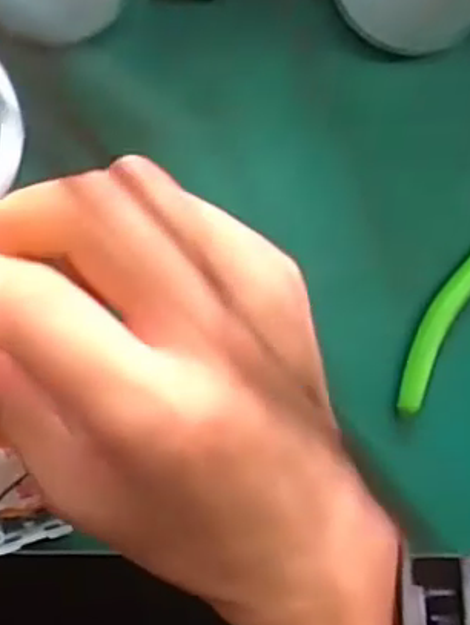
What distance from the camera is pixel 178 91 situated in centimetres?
31.5

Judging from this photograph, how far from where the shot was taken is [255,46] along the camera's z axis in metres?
0.320

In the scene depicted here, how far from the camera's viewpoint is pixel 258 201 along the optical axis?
31.8 centimetres

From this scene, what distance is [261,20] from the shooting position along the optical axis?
32.1 cm

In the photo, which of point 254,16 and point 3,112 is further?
point 254,16

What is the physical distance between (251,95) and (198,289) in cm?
12.5

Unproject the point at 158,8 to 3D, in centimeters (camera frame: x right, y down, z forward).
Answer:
(-2.6, -9.9, 31.5)

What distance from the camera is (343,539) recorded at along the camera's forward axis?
0.255 metres

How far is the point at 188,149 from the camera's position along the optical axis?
315 millimetres

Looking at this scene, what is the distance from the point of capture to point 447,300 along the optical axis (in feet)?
1.072

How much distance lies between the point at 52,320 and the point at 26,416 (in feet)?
0.180

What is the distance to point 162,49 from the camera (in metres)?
0.315

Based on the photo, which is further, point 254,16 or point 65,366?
point 254,16

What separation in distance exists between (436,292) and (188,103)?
107 mm

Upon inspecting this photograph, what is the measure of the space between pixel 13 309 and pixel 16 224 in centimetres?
3.0

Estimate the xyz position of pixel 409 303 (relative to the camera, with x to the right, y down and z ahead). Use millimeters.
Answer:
(59, -2, 331)

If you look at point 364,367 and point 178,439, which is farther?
point 364,367

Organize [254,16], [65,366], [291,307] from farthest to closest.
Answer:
[254,16]
[291,307]
[65,366]

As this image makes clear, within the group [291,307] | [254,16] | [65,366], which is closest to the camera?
[65,366]

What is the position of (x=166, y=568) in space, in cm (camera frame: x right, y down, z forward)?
(-1.8, 6.8, 23.9)

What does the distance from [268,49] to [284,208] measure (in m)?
0.052

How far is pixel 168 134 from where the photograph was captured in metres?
0.314
